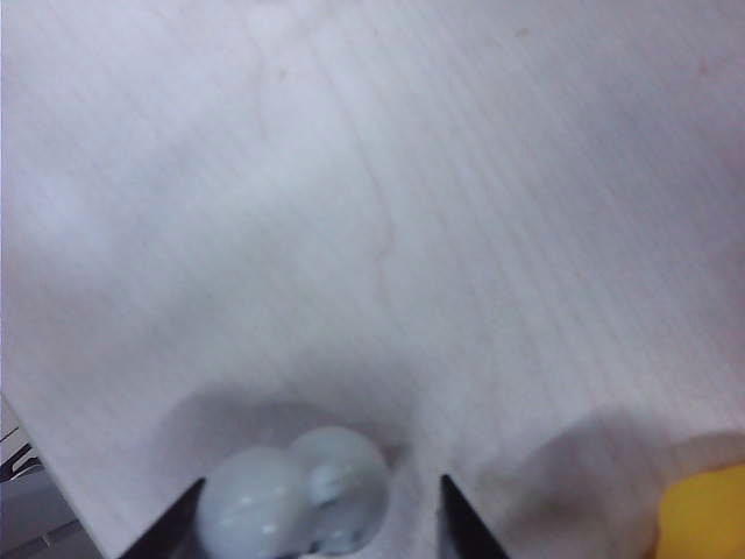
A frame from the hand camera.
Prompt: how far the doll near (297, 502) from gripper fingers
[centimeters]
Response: 0.9 cm

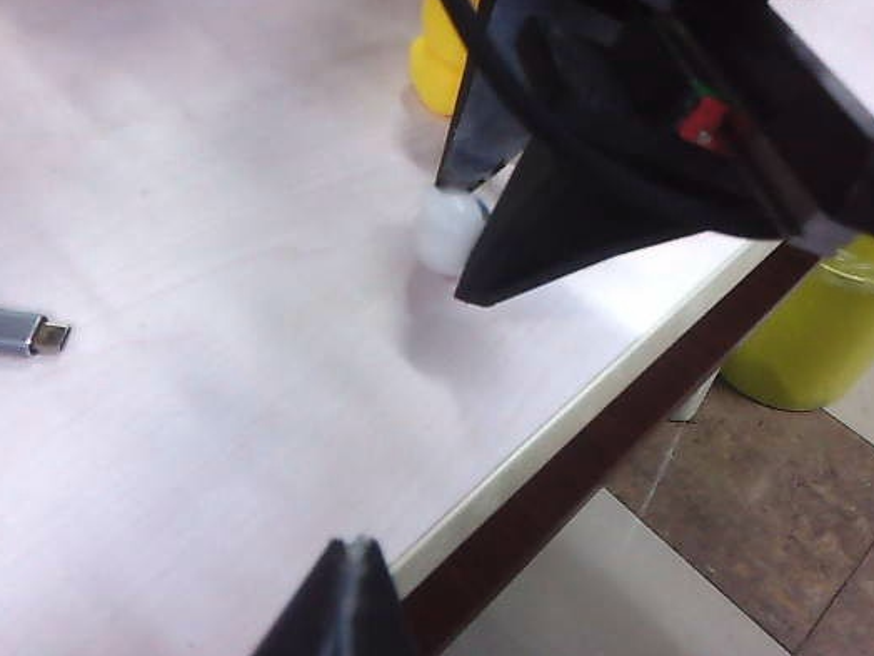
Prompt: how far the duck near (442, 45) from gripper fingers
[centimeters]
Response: 18.1 cm

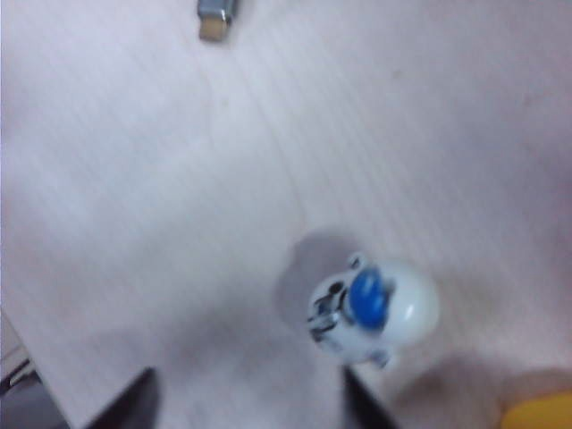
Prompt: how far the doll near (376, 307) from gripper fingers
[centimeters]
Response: 3.3 cm

